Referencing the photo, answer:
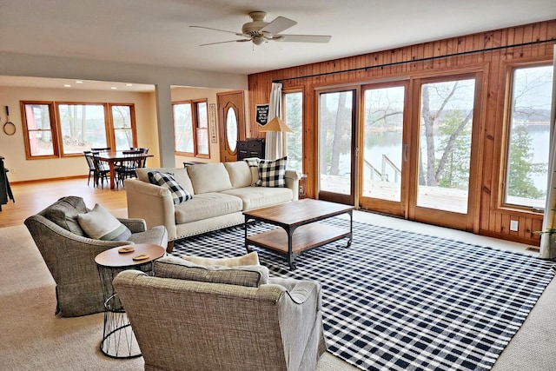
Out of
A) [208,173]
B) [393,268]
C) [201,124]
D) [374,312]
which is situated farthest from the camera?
[201,124]

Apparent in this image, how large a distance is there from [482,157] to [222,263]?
3.79 metres

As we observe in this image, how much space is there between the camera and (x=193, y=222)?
4.28 meters

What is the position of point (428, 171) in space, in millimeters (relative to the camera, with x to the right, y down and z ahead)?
(2052, -189, 4961)

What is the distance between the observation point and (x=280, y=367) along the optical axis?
1409 millimetres

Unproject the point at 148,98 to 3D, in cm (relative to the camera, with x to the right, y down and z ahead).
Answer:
(-391, -262, 1098)

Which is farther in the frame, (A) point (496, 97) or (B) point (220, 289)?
(A) point (496, 97)

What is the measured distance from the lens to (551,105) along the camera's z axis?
3699 millimetres

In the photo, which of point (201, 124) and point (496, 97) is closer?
point (496, 97)

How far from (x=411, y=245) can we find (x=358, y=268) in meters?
0.97

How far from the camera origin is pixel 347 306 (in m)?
2.75

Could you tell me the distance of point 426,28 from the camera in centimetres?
400

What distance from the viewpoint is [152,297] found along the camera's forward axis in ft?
4.72

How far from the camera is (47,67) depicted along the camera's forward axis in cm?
511

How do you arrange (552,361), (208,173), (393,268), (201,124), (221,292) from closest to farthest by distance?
(221,292), (552,361), (393,268), (208,173), (201,124)

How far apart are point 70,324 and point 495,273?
351 cm

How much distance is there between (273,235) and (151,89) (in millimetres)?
8071

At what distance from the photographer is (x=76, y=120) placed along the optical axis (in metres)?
9.93

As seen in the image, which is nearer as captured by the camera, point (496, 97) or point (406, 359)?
point (406, 359)

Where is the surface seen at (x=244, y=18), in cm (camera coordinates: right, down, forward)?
(-33, -165, 360)

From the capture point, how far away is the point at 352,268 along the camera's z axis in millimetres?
3461

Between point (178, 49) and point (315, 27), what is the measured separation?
6.55 ft

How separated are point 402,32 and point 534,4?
127 centimetres
